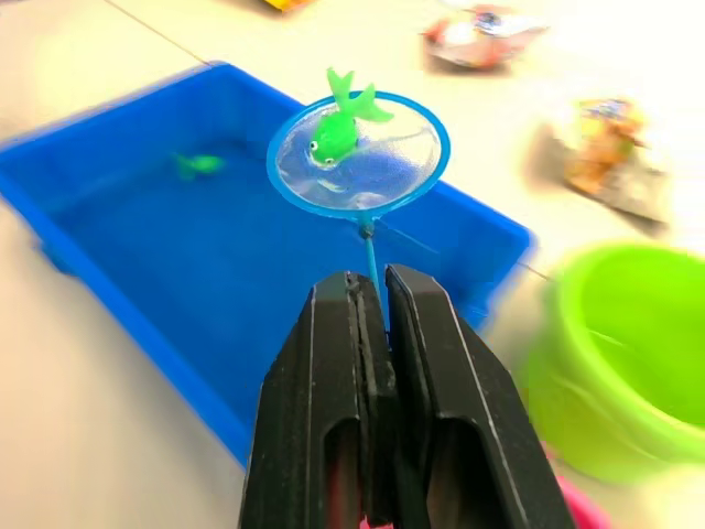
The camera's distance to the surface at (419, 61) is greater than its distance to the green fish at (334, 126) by 31.9 centimetres.
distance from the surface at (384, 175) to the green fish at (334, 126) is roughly 3.3 centimetres
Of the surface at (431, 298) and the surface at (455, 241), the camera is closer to the surface at (431, 298).
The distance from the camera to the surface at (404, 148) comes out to 17.5 centimetres.
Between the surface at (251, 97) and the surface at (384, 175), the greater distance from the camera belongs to the surface at (251, 97).
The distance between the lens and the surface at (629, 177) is 34.3 centimetres.
